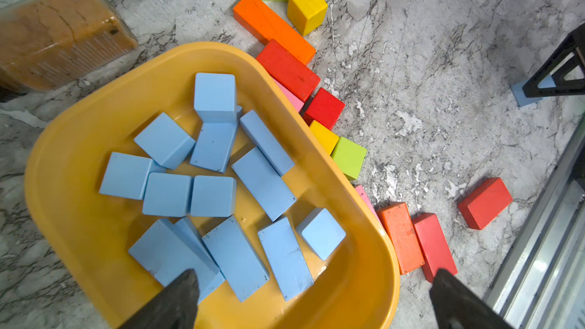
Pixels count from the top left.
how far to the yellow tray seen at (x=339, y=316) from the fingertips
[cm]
13.3 centimeters.
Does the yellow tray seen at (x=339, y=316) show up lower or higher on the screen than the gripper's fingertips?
Lower.
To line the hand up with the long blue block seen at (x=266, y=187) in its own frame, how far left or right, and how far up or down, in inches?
Left: 1.5 inches, then down: 1.4 inches.
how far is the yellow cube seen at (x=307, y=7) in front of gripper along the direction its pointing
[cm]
20.5 centimeters.
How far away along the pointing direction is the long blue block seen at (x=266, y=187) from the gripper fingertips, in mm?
108 millimeters.
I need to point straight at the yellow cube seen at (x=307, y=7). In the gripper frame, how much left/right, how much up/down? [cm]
Left: 0.3 centimeters, then up: 9.7 centimeters.
